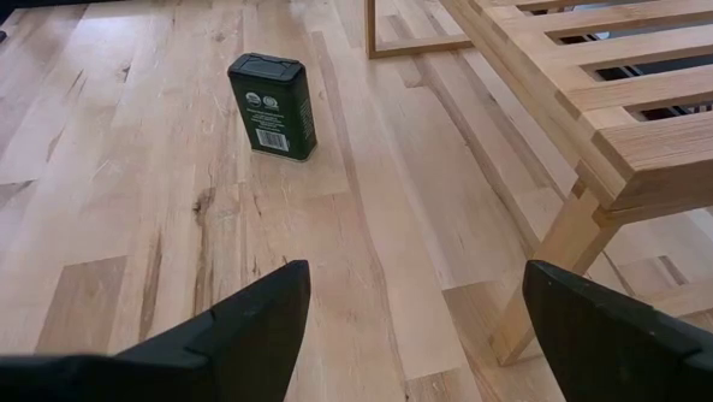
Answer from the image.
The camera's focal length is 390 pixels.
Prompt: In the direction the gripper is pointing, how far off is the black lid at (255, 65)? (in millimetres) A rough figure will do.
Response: 246 mm.

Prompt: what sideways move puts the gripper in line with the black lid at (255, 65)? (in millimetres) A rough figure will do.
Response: Left by 115 mm.

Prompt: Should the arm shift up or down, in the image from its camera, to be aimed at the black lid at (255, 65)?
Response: Up.

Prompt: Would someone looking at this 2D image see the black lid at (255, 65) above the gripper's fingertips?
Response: Yes.

